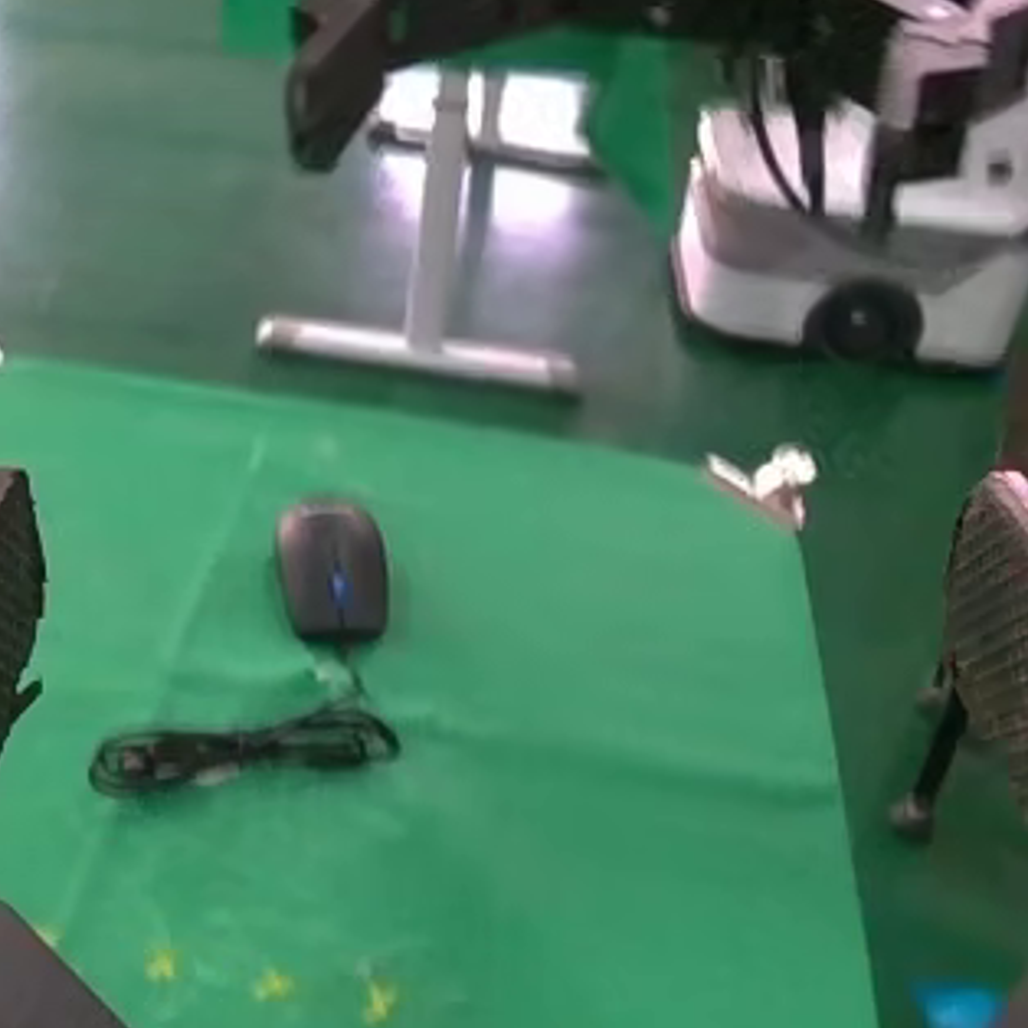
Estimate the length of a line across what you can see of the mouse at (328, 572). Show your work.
Physical span ~ 4.4 cm
Endpoints: (279, 572), (387, 572)
Span in the image = 387 - 279 = 108 px
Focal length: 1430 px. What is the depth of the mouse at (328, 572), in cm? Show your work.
Distance from the camera = focal length * physical span / span in the image = 1430 * 4.4 / 108 = 58.3 cm
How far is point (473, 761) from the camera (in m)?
0.527
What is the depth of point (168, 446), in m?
0.649
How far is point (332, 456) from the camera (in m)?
0.646
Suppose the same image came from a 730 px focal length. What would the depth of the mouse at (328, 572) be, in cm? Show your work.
Distance from the camera = focal length * physical span / span in the image = 730 * 4.4 / 108 = 29.7 cm
